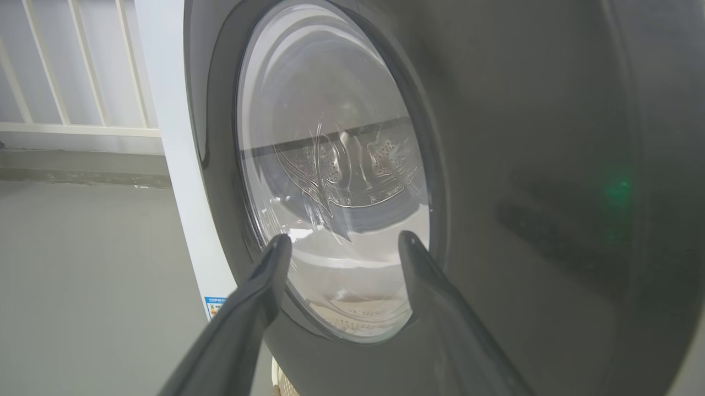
Prompt: Quick check: how far is the surface at <180, 137> from the surface at <179, 141>? (Unit: millimetres)
Response: Approx. 6 millimetres

Prompt: Quick check: how far is the surface at <68, 128> from the surface at <156, 314>? (Unit: millimetres)
Response: Approx. 1004 millimetres

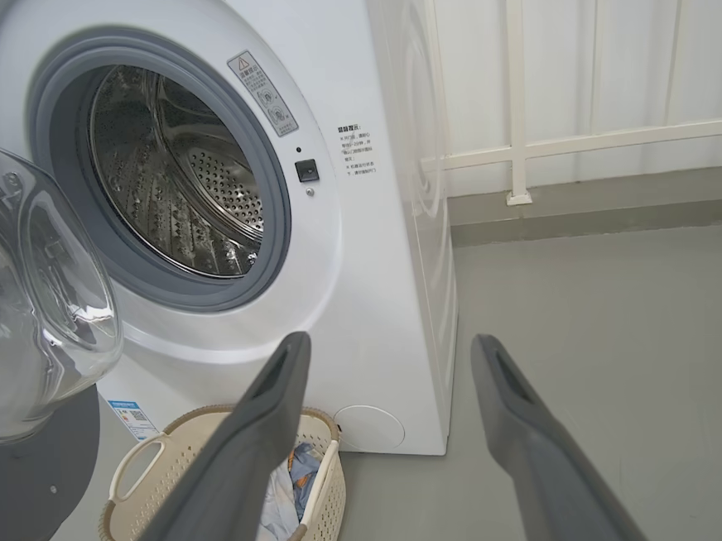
Prompt: Quick check: how far is the surface at <7, 70> from the surface at <551, 246>? (Unit: millimetres)
Response: Approx. 1095 millimetres

Prompt: Quick check: how far is the surface at <642, 93> from the surface at <166, 349>? (Unit: millimetres)
Response: Approx. 1218 millimetres

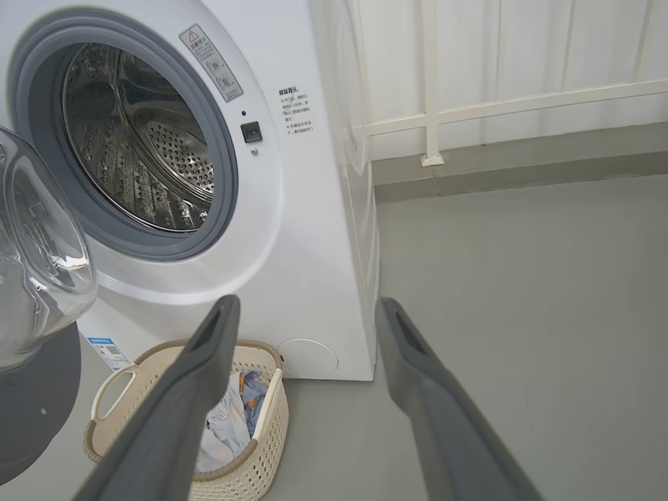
Prompt: Quick check: how far is the surface at <314, 479> from the surface at <19, 63>? (Unit: millimetres)
Response: Approx. 666 millimetres

Prompt: Quick check: how far is the surface at <291, 155> from the surface at <596, 360>? (Unit: millimetres)
Response: Approx. 568 millimetres

